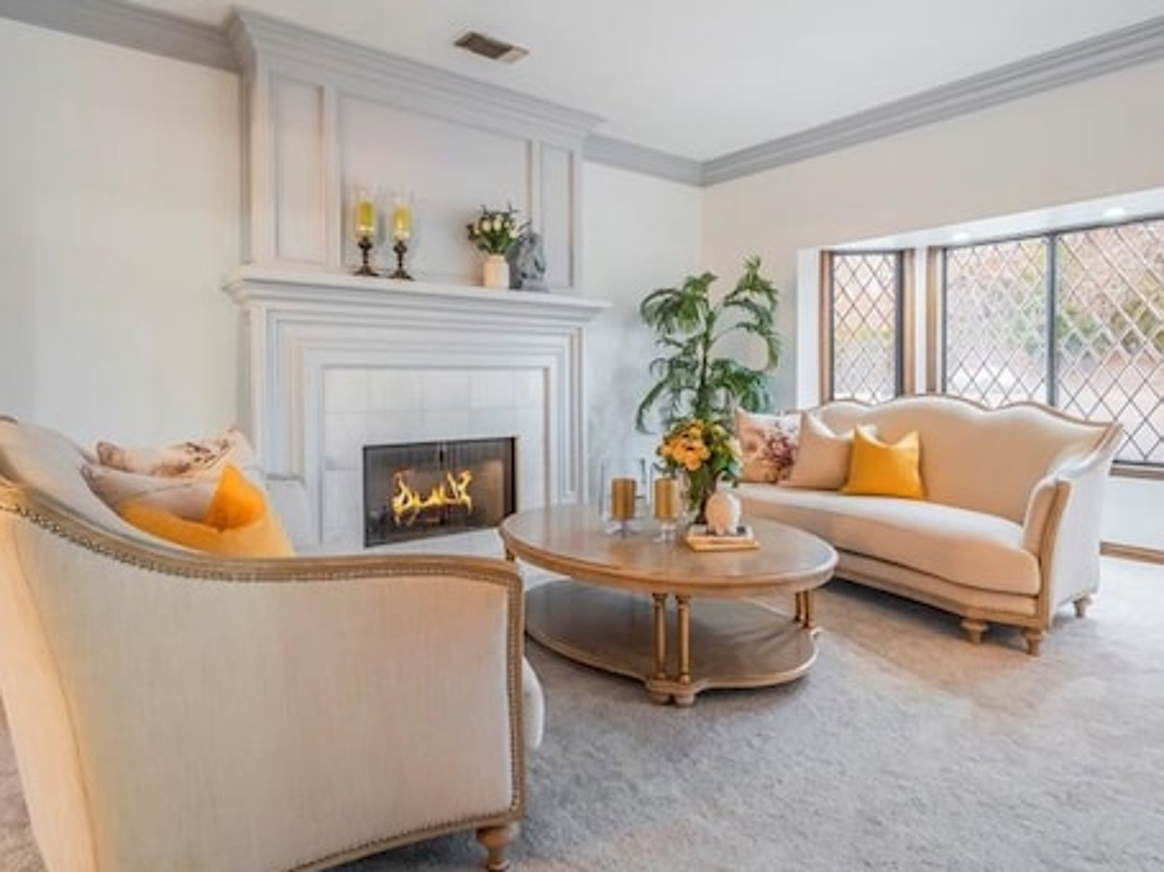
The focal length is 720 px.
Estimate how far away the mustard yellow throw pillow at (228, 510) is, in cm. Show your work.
Edge pixels: (118, 510), (278, 516)
Real span ≈ 35.5 cm
Span in the image = √((278 - 118)² + (516 - 510)²) = 160 px
Depth = focal length × real span / span in the image = 720 × 35.5 / 160 = 159.8 cm
